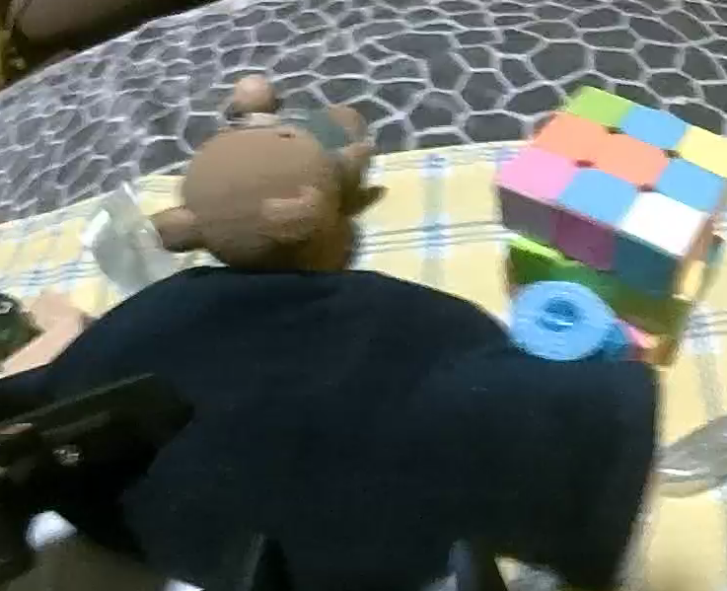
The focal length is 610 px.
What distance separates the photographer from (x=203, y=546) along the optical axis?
0.13 metres

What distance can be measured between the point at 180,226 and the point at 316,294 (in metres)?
0.06

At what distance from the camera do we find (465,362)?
0.484 feet

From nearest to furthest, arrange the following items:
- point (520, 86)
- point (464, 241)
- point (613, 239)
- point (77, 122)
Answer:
point (613, 239) < point (464, 241) < point (520, 86) < point (77, 122)

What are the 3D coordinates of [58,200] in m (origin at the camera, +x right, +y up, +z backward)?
(-0.175, 0.060, -0.319)

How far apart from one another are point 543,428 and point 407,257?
104 mm

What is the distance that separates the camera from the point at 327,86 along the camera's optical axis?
12.53 inches

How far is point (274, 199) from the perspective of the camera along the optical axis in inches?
7.22

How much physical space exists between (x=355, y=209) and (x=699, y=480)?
0.529 ft

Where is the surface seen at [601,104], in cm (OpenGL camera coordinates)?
(7.2, 6.0, -17.0)

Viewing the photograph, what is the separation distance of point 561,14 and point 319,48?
148mm

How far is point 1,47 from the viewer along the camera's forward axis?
912 millimetres

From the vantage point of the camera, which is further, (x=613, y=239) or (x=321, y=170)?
(x=321, y=170)

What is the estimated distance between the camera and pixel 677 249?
13.1cm

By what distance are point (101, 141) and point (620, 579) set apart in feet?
1.18

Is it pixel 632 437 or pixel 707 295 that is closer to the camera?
pixel 632 437

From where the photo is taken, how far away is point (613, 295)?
15.6 centimetres

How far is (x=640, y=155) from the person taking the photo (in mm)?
153

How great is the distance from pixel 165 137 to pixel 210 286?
186 mm

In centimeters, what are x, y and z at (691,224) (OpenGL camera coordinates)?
(8.1, 2.0, -13.5)

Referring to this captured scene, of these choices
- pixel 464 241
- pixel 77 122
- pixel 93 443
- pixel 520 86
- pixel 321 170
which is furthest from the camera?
pixel 77 122

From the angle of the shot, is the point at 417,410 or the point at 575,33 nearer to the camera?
the point at 417,410

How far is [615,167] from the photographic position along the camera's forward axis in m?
0.15
